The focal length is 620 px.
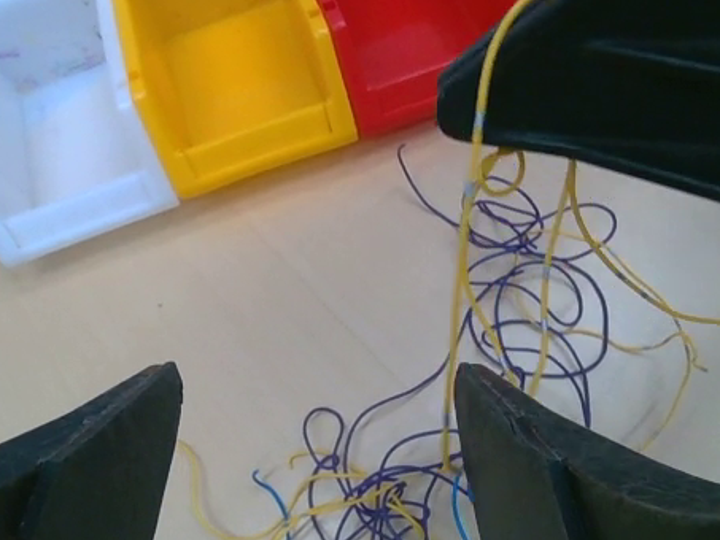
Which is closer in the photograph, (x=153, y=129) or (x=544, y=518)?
(x=544, y=518)

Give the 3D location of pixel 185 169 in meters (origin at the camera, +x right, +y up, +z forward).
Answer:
(-0.108, 0.062, 0.383)

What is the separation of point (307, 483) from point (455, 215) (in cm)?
18.6

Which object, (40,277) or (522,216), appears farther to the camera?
(40,277)

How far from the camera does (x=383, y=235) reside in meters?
0.397

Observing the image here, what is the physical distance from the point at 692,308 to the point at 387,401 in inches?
7.07

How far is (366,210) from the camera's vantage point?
0.407m

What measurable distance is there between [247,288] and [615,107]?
294 mm

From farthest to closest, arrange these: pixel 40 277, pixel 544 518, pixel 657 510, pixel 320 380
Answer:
pixel 40 277 > pixel 320 380 > pixel 544 518 > pixel 657 510

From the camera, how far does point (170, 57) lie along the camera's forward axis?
18.63 inches

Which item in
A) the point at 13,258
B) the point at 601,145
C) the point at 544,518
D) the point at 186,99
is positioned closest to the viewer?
the point at 544,518

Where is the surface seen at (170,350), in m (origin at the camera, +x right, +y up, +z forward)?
(-0.118, -0.050, 0.381)

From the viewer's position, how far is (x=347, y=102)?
0.386m

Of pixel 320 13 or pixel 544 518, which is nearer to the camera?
pixel 544 518

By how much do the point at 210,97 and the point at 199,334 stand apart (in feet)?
0.599

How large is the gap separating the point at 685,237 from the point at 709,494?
0.340 m

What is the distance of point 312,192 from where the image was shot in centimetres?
41.7

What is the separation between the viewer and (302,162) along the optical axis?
0.430m

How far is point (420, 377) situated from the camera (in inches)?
14.00

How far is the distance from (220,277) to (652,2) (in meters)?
0.321

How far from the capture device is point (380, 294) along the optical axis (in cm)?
38.0

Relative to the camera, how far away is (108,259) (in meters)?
0.415

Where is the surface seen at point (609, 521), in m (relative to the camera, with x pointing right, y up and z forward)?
(0.027, -0.028, 0.067)
